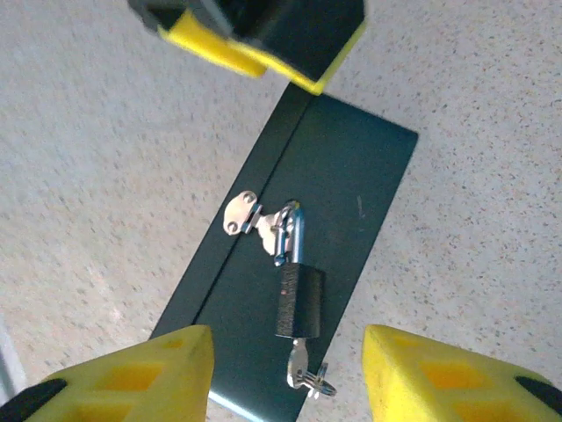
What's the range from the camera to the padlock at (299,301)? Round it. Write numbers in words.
fourteen centimetres
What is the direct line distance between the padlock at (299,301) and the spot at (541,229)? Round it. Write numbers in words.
twenty-six centimetres
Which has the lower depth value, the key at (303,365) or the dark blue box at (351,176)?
the key
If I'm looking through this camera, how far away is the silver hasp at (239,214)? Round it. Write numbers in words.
seventeen centimetres
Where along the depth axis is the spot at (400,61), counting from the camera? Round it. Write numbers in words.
thirty-three centimetres
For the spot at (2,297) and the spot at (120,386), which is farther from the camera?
the spot at (2,297)
